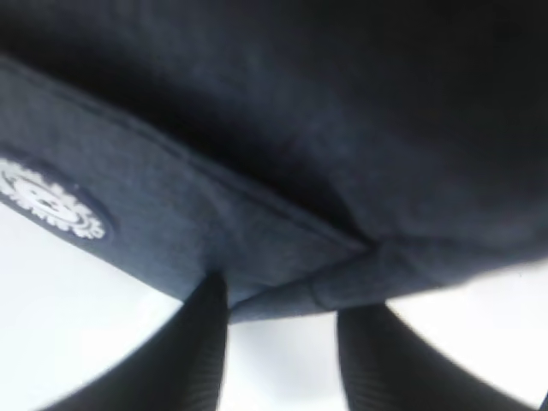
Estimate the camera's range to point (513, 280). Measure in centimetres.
approximately 26 centimetres

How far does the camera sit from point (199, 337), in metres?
approximately 0.08 metres

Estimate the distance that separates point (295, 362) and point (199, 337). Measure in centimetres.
approximately 16 centimetres

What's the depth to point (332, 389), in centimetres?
approximately 23 centimetres

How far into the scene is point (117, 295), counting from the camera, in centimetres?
approximately 22 centimetres

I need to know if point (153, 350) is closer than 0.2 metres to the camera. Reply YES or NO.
YES

